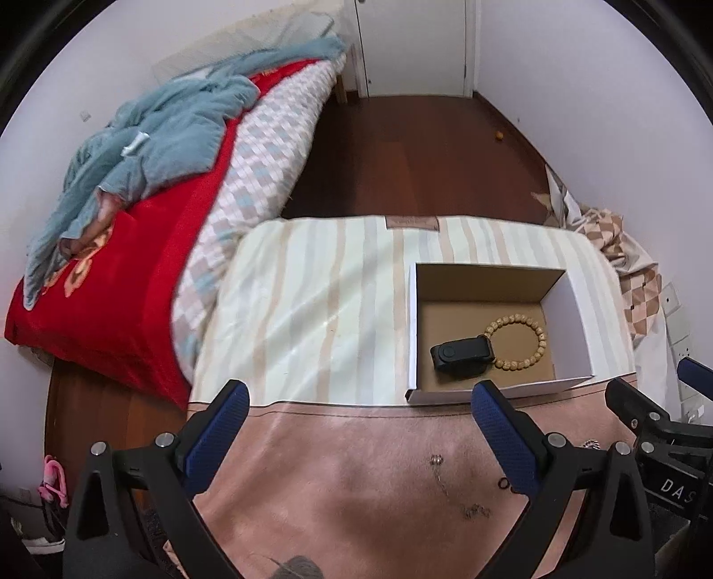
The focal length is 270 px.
(1) From this vantage point, how far off is the surface at (256, 152)? No need to be exact.
Solution: approximately 504 mm
(2) Next, the distance between the surface at (144, 388) and the surface at (176, 109). No need to be exact.
Solution: approximately 804 mm
(3) Kindly provide the distance between the surface at (354, 151) and the surface at (458, 397). No need to be exact.
Solution: approximately 1379 mm
